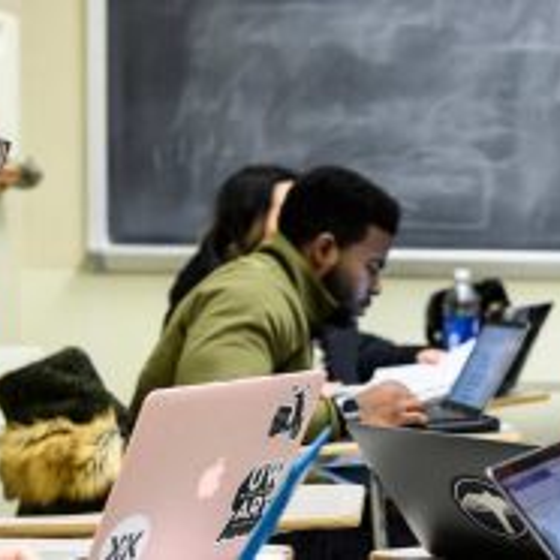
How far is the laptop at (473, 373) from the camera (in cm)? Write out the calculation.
Opposite edges: (490, 322), (457, 433)
Real size ~ 25.6 cm
Size in pixels = sqrt((490 - 457)**2 + (433 - 322)**2) = 116 px
Focal length ~ 1950 px
Distance = focal length * real size / size in pixels = 1950 * 25.6 / 116 = 430.3 cm
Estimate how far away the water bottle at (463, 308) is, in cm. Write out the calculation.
Opposite edges: (462, 267), (460, 346)
Real size ~ 21.6 cm
Size in pixels = sqrt((462 - 460)**2 + (346 - 267)**2) = 79 px
Distance = focal length * real size / size in pixels = 1950 * 21.6 / 79 = 533.2 cm
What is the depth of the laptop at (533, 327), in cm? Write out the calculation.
Opposite edges: (543, 301), (496, 398)
Real size ~ 25.2 cm
Size in pixels = sqrt((543 - 496)**2 + (398 - 301)**2) = 108 px
Distance = focal length * real size / size in pixels = 1950 * 25.2 / 108 = 455.0 cm
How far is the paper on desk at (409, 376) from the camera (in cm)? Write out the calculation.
Opposite edges: (340, 390), (470, 351)
Real size ~ 30.3 cm
Size in pixels = sqrt((470 - 340)**2 + (390 - 351)**2) = 136 px
Distance = focal length * real size / size in pixels = 1950 * 30.3 / 136 = 434.4 cm
